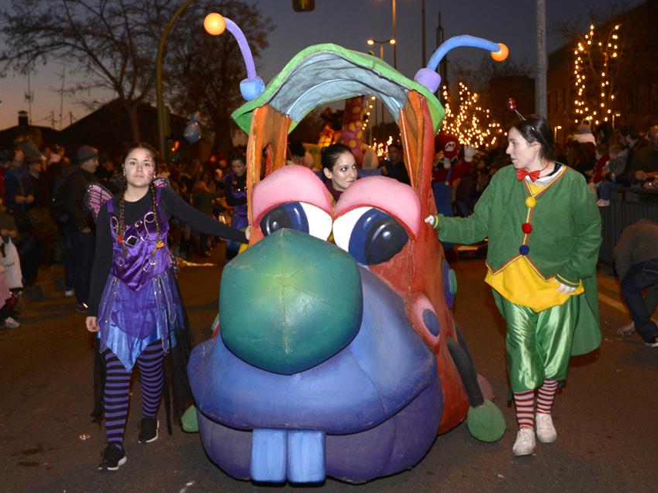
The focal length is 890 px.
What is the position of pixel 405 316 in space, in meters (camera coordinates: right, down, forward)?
(0.39, 0.36, 4.49)

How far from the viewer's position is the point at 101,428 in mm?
5984

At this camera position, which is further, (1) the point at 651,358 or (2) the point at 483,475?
(1) the point at 651,358

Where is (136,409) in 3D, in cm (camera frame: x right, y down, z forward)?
(-139, 118, 645)

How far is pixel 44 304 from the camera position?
11.5 metres

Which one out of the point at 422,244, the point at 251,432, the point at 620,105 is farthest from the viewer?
the point at 620,105

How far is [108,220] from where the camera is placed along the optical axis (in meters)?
5.22

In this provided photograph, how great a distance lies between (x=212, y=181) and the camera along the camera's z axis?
2063 cm

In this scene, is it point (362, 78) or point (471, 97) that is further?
point (471, 97)

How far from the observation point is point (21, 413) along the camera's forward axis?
21.1 ft

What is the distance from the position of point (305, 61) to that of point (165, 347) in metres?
1.90

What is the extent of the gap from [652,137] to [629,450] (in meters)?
7.65

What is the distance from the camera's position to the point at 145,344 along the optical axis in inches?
207

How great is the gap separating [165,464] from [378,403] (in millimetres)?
1783

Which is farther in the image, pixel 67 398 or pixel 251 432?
pixel 67 398

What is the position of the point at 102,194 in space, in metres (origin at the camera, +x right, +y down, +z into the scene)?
(-1.37, -0.32, 5.39)

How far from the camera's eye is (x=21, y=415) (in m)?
6.37

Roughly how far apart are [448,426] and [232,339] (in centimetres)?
169

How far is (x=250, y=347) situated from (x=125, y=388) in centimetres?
163

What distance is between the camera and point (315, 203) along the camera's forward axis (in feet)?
16.3

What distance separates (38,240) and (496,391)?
7683mm

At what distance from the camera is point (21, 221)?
38.7ft

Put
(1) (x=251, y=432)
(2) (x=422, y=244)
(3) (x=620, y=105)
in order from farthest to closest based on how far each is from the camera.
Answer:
1. (3) (x=620, y=105)
2. (2) (x=422, y=244)
3. (1) (x=251, y=432)
